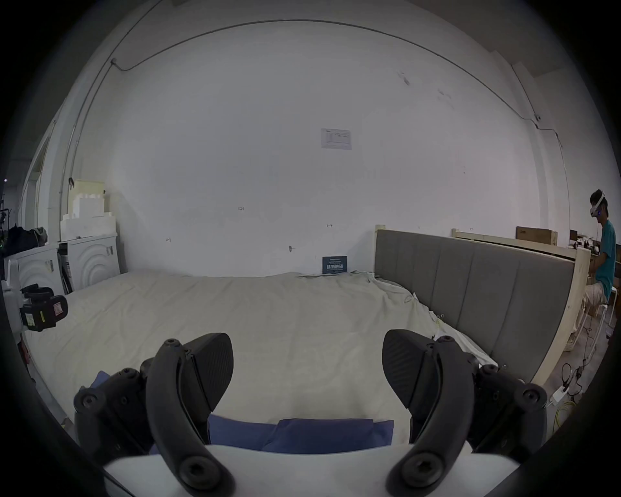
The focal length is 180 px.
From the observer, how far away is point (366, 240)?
50.77 inches

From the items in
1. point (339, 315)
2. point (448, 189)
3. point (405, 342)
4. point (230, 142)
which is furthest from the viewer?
point (448, 189)

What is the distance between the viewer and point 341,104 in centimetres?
112.2

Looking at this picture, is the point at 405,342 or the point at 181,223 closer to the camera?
the point at 405,342

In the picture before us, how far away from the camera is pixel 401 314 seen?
0.605 meters

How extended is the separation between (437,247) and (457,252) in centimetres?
11.1

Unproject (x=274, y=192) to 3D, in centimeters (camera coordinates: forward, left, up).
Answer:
(119.2, 24.9, 38.1)

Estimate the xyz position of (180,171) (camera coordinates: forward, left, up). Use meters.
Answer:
(1.098, 1.002, 0.599)

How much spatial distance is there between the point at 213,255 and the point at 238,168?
64.8 cm

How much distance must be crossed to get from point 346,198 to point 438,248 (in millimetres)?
785

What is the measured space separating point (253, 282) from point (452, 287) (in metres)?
0.977

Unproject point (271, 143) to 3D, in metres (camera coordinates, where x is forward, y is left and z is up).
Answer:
(1.137, 0.279, 0.740)

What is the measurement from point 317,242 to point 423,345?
1.198m

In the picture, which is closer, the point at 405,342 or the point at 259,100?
the point at 405,342

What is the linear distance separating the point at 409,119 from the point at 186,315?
201.0 centimetres

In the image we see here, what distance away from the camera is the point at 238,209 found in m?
1.187

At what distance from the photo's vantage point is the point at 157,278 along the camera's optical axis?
3.203ft

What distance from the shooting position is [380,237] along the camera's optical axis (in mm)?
1120

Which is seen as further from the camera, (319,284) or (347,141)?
(347,141)

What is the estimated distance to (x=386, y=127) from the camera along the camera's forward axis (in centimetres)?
117.5

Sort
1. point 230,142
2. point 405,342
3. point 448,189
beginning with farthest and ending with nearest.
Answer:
point 448,189, point 230,142, point 405,342

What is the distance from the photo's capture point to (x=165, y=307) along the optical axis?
0.622 m

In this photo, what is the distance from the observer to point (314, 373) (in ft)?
1.256
